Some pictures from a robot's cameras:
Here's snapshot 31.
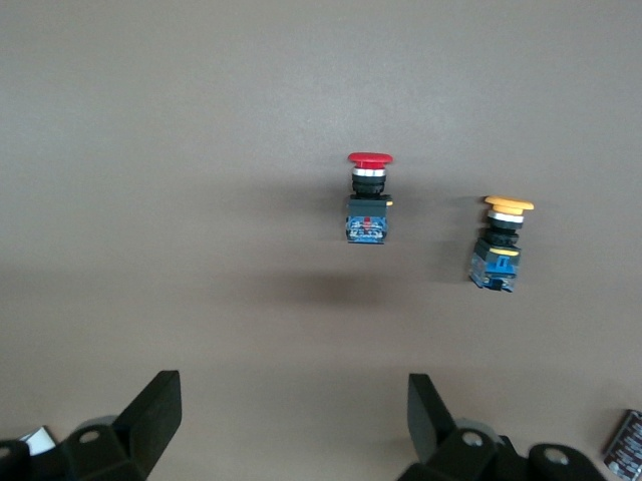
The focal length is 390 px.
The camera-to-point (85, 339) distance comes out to 16.6in.
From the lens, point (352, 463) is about 16.9in away.
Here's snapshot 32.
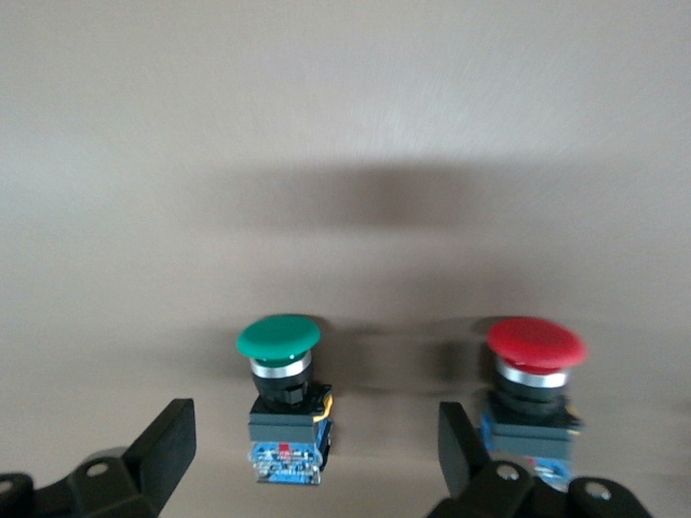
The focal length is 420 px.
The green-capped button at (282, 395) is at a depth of 7.7in.
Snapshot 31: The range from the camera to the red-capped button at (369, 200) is 13.1in.
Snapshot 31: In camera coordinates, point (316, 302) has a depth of 15.3in.
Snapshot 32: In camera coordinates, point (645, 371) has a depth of 7.7in.
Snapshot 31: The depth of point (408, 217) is 14.3in.
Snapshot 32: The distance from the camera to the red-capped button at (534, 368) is 6.9in.
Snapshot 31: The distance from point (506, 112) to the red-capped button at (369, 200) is 5.6in.
